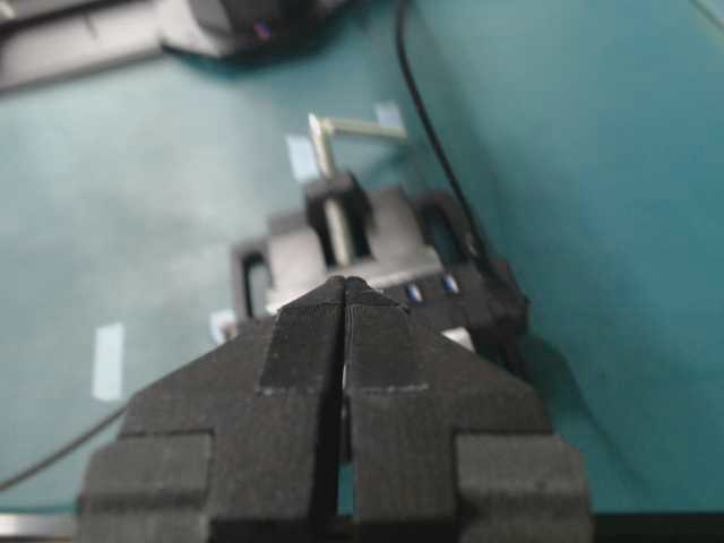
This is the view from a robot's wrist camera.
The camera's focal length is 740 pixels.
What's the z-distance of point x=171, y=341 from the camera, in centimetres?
Approximately 48.6 centimetres.
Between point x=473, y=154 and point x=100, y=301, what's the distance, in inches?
Approximately 11.6 inches.
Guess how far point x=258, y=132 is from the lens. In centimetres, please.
Approximately 62.2 centimetres.
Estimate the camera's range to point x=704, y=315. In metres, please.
Approximately 0.430 metres.
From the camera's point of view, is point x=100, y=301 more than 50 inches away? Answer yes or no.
No.
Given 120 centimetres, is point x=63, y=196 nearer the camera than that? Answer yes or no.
Yes.
